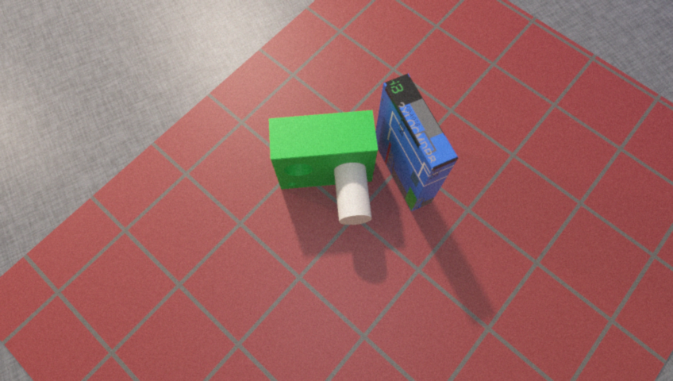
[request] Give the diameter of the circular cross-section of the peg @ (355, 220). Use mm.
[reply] 22
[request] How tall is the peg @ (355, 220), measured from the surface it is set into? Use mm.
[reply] 37
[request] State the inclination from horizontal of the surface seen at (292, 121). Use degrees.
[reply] 0
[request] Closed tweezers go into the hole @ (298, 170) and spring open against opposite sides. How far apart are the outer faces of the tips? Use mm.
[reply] 20
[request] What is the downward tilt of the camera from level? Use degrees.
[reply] 70
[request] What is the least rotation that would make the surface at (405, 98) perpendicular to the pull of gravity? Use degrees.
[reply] 0
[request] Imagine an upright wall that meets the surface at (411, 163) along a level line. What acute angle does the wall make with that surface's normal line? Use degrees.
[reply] 90
